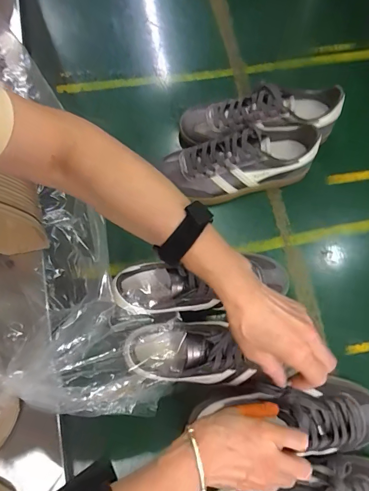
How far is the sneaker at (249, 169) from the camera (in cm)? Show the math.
Edges: (164, 174), (320, 134)
Real size across the line of sight: about 25.8 cm
Size in the image = sqrt((320 - 164)^2 + (174 - 134)^2) = 161 px
Focal length: about 350 px
Depth = focal length * real size / size in the image = 350 * 25.8 / 161 = 56.1 cm
